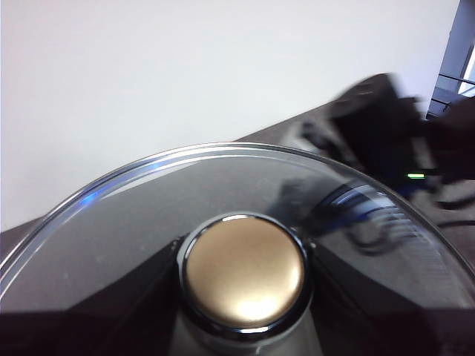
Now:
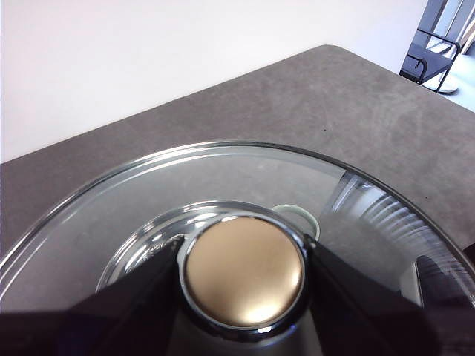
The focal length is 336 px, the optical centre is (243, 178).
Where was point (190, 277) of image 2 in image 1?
moved
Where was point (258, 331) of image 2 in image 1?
moved
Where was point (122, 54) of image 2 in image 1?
[172, 114]
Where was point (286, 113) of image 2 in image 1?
hidden
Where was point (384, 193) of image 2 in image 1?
moved
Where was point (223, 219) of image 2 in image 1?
moved
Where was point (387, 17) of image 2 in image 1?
[402, 69]
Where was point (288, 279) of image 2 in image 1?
moved
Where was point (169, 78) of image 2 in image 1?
[208, 130]
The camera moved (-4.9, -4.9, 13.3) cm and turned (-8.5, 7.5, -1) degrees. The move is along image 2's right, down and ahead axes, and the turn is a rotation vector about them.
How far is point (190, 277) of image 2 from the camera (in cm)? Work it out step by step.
In image 1: it moved, so can't triangulate
Depth: about 9.7 cm
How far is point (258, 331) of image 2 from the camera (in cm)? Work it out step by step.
In image 1: it moved, so can't triangulate
Depth: about 8.8 cm
